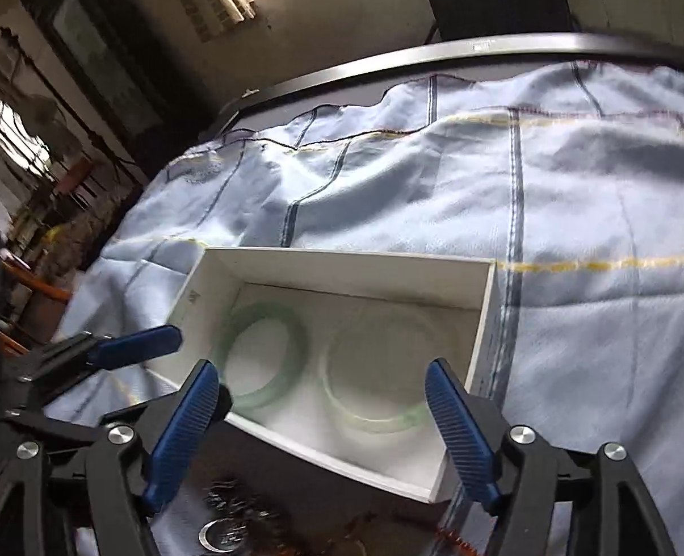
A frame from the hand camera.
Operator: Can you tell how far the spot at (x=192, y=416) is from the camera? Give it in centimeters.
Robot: ~8.7 cm
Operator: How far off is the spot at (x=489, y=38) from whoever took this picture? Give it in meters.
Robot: ~0.347 m
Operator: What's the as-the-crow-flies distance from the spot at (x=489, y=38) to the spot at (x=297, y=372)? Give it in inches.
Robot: ~17.8 in
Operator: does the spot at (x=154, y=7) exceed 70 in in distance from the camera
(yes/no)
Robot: no
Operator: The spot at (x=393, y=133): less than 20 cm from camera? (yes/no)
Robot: no
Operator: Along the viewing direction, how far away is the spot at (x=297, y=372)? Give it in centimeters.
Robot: ~19.4 cm
